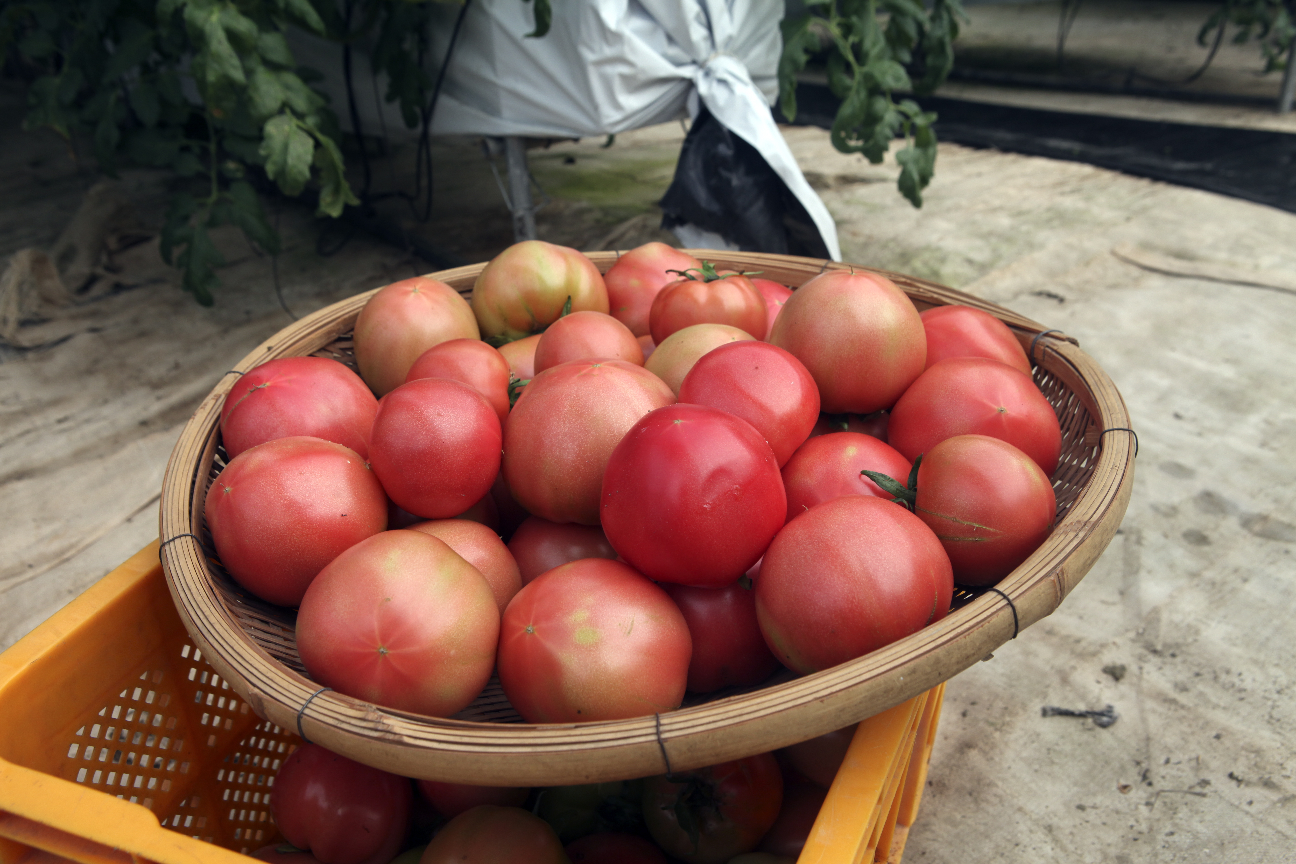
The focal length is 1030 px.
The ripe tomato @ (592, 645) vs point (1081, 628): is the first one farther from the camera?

No

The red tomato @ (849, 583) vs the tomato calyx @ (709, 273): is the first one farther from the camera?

No

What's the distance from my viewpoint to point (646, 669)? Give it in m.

0.427 m

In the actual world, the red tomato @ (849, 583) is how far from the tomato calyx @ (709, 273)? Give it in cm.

29.4 cm

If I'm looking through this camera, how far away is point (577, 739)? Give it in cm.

37.9 cm

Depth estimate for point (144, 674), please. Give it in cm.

53.3 cm

